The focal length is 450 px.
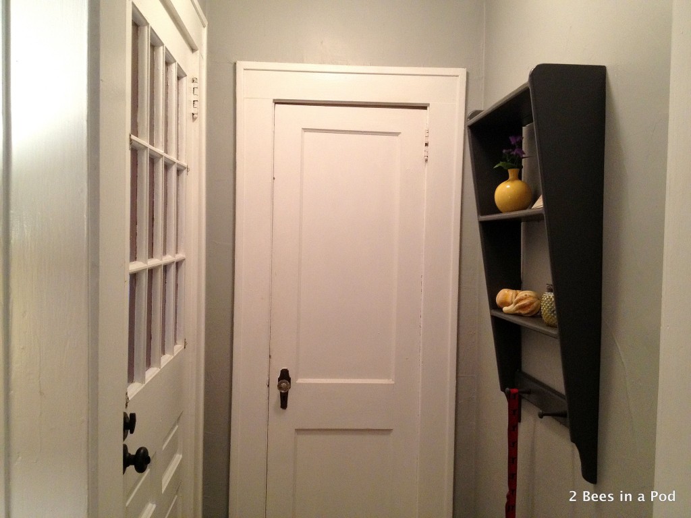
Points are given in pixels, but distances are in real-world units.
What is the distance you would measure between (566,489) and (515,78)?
3.90 ft

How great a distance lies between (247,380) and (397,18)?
1443mm

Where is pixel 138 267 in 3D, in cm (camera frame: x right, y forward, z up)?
(-50, 107, -2)

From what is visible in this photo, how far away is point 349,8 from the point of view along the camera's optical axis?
1.64 m

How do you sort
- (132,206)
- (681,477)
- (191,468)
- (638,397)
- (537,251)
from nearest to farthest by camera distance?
(681,477) → (638,397) → (132,206) → (537,251) → (191,468)

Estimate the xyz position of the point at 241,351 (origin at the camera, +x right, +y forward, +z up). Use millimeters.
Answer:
(-381, 1630, -337)

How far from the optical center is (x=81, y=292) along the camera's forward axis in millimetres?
590

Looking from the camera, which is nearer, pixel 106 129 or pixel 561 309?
pixel 106 129

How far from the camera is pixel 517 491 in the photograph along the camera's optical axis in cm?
140

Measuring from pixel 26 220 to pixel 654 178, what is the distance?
41.5 inches

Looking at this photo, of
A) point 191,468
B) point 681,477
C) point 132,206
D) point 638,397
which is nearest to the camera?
point 681,477

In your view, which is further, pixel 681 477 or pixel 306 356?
pixel 306 356

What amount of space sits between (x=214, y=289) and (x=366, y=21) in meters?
1.13

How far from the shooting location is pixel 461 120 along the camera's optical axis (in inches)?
64.6

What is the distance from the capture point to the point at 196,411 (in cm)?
156

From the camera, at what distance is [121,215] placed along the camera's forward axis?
2.35 feet

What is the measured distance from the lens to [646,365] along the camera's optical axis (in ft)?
2.86

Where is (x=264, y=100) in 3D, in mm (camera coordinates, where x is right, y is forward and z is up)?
(-291, 1608, 573)

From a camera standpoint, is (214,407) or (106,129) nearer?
(106,129)

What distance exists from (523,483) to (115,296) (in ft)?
4.19

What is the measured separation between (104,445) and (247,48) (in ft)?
4.68

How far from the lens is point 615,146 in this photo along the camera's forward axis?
952mm

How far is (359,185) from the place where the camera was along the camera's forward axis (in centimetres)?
165
